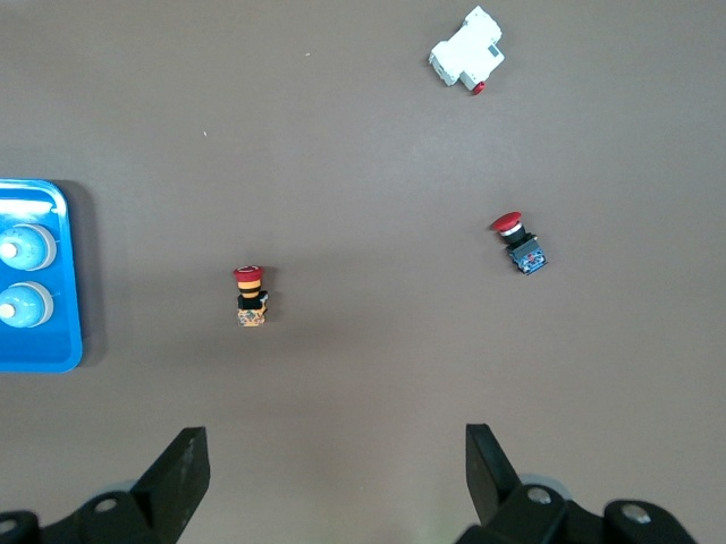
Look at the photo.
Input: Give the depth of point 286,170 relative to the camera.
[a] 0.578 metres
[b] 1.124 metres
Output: a
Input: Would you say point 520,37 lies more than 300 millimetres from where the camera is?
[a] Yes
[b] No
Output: a
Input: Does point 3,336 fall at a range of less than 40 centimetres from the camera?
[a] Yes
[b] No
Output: b
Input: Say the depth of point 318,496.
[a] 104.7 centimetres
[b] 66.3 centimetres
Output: b
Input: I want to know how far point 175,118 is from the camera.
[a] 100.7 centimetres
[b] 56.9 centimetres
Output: b
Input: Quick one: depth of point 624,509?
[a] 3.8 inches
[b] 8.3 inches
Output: a
